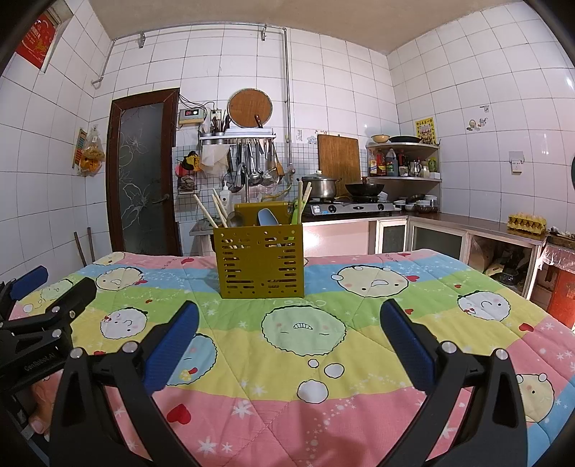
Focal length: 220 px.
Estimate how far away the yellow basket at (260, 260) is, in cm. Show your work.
Real size ≈ 15.0 cm
Edges: (217, 263), (303, 260)
Size in the image = √((303 − 217)² + (263 − 260)²) = 86 px
Distance from the camera = focal length × real size / size in the image = 220 × 15.0 / 86 = 38.4 cm
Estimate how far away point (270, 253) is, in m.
0.370
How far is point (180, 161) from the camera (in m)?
1.485
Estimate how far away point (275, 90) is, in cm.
163.7
